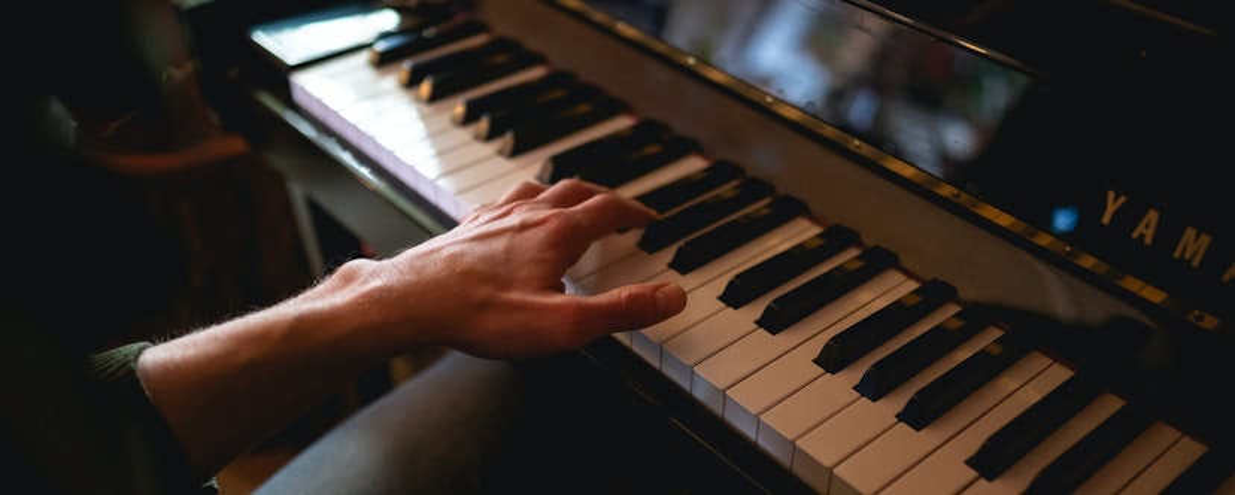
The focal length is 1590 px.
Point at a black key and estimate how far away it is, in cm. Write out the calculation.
Location: (786, 266)
Edges: (721, 300), (855, 231)
Size in pixels = √((855 - 721)² + (300 - 231)²) = 151 px
Physical size ≈ 8.2 cm
Distance from the camera = focal length · physical size / size in pixels = 1590 · 8.2 / 151 = 86.3 cm
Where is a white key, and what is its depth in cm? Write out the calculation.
Location: (779, 342)
Edges: (691, 392), (903, 273)
Size in pixels = √((903 - 691)² + (392 - 273)²) = 243 px
Physical size ≈ 12.3 cm
Distance from the camera = focal length · physical size / size in pixels = 1590 · 12.3 / 243 = 80.5 cm
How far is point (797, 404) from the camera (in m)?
0.78
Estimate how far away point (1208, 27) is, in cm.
73.5
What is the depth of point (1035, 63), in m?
0.79
